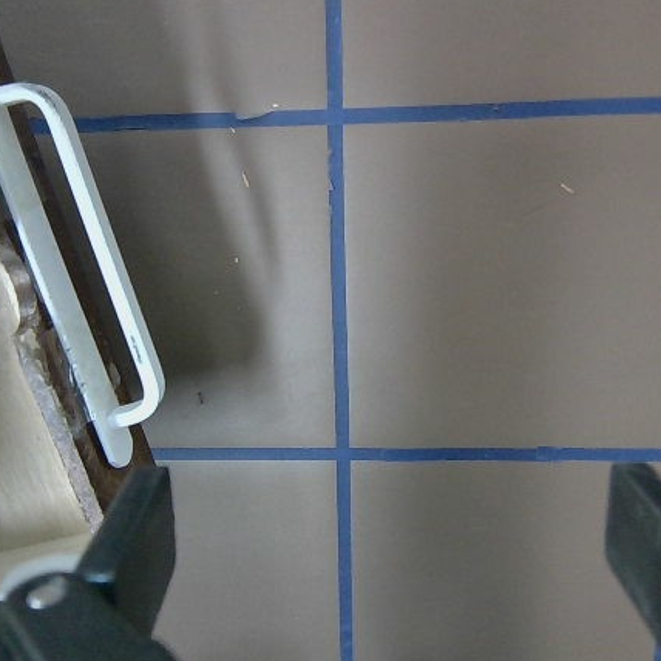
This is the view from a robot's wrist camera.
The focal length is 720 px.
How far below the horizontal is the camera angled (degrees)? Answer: 71 deg.
